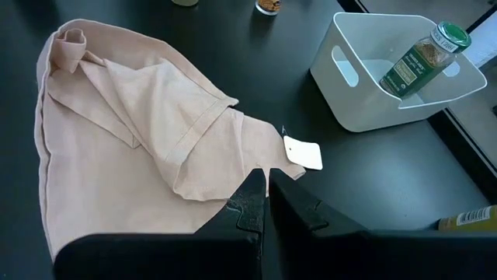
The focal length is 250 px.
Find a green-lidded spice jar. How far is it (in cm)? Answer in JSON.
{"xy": [430, 55], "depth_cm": 31.8}
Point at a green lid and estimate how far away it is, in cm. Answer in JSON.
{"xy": [451, 37], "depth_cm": 29.6}
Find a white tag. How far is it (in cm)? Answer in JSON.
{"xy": [303, 151], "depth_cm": 29.1}
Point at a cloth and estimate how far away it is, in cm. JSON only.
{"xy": [151, 151], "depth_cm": 21.2}
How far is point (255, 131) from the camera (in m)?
0.28
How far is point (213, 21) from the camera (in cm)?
37.3
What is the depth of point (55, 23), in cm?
29.6
